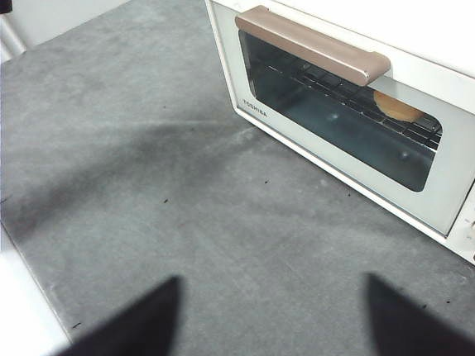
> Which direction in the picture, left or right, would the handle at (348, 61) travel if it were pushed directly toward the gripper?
left
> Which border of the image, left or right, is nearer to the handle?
right
